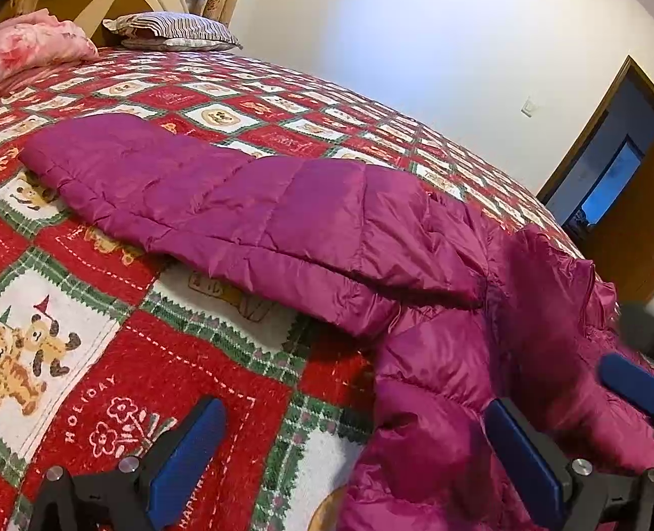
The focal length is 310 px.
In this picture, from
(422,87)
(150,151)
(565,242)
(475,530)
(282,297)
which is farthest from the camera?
(422,87)

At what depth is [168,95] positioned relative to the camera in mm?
352

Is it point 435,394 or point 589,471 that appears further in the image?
point 435,394

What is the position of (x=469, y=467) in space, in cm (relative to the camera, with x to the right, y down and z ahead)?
(5.2, 7.4, 9.1)

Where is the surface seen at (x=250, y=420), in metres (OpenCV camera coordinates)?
(-0.029, 0.054, 0.102)

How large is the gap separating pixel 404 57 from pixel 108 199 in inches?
72.80

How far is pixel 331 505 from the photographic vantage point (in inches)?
3.41

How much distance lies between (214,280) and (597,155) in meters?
3.996

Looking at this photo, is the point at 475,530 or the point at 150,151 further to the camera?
the point at 150,151

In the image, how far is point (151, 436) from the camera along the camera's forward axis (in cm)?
8.2

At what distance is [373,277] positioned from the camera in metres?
0.143

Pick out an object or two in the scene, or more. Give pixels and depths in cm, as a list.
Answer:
- bed [114, 345]: 10.1 cm

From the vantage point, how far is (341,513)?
0.261ft

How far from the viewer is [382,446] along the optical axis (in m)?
0.094

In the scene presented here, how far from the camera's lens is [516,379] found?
137 mm

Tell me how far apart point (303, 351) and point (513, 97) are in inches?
80.36

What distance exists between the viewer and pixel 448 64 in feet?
4.784

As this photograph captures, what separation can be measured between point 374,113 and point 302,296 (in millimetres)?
758
